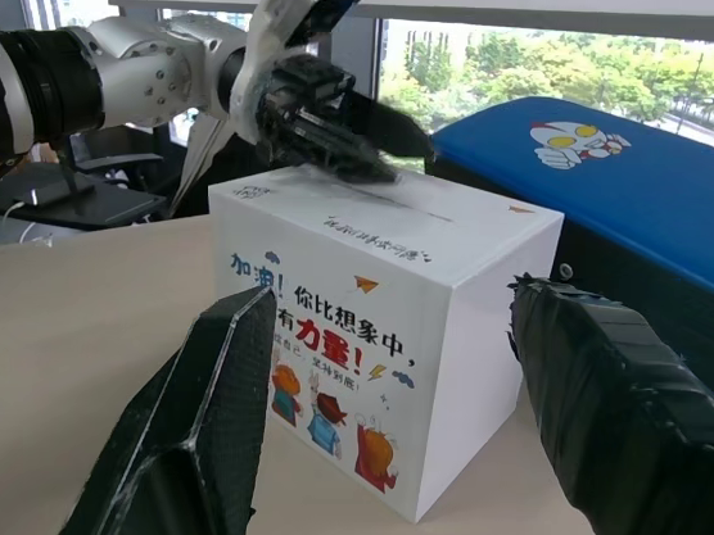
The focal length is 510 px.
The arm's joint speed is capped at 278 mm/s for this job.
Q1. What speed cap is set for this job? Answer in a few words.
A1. 278 mm/s

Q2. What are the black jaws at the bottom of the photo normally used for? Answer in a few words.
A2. Gripping and holding objects

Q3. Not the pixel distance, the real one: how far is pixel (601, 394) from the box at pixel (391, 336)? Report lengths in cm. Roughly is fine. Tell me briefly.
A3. Straight-line distance, pixel (601, 394) to the box at pixel (391, 336): 17 centimetres.

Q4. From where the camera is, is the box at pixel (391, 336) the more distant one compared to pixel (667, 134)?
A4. No

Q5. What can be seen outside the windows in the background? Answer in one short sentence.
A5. Green trees can be seen outside the windows.

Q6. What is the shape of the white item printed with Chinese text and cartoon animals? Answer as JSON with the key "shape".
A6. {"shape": "rectangular box"}

